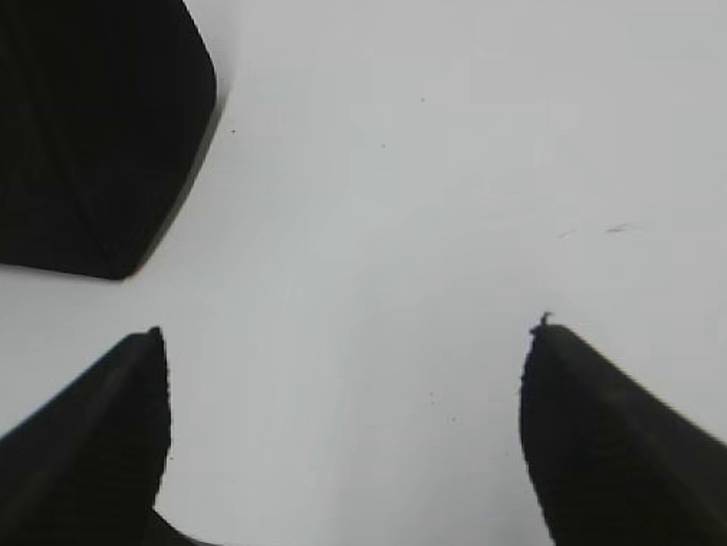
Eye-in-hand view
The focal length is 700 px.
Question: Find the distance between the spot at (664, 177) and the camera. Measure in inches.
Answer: The depth is 15.9in.

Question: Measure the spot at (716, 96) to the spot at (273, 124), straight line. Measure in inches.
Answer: Roughly 10.8in in a straight line.

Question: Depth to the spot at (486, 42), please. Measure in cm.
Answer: It's about 47.4cm away.

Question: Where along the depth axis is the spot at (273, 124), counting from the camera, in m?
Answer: Roughly 0.444m from the viewpoint.

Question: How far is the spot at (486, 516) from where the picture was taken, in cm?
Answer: Somewhere near 31.2cm.

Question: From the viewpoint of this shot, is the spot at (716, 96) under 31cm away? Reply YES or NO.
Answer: NO

